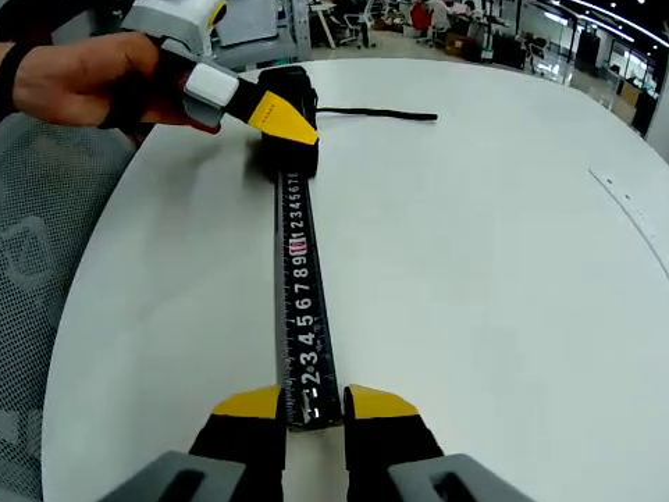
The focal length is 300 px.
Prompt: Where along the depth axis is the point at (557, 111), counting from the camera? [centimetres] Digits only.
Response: 40.4

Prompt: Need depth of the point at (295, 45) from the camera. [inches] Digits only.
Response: 33.4

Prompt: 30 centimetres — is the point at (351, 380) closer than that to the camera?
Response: Yep.

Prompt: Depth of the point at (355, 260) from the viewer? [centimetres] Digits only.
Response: 18.8

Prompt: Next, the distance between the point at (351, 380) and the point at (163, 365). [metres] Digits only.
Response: 0.107

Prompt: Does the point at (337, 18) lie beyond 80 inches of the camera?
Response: Yep.

